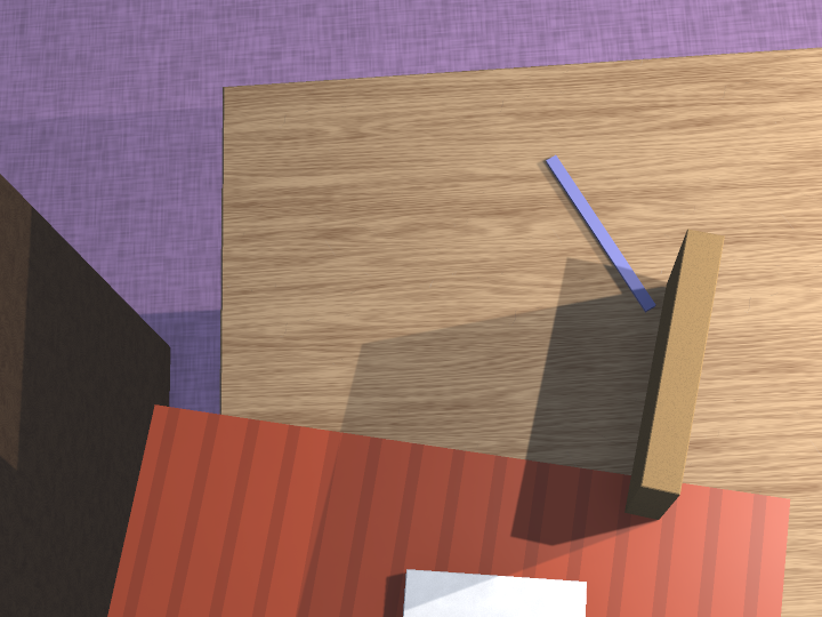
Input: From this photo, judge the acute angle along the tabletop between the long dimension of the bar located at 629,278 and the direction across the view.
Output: 60 deg
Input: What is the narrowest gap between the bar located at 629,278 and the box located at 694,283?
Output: 0.6 cm
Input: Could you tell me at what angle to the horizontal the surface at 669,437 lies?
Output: 0 deg
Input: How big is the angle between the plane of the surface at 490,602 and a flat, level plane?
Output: 0 deg
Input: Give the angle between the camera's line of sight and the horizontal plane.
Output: 73 deg
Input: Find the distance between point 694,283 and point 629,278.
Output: 14.8 cm
